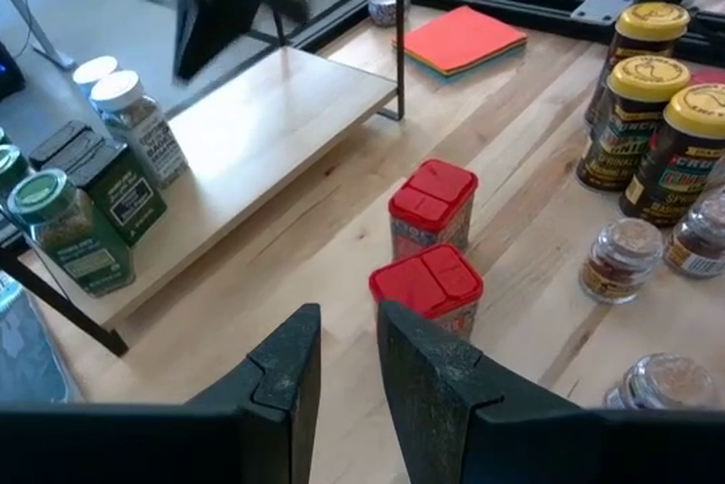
### From the camera's view, which way would the green-lidded spice jar at pixel x=69, y=229 have to be slid to move it away from the gripper, left or right?
Left

### Which direction, right or left in the image, do you nudge the green-lidded spice jar at pixel x=69, y=229 to move it nearer the lid at pixel x=439, y=187?
Right

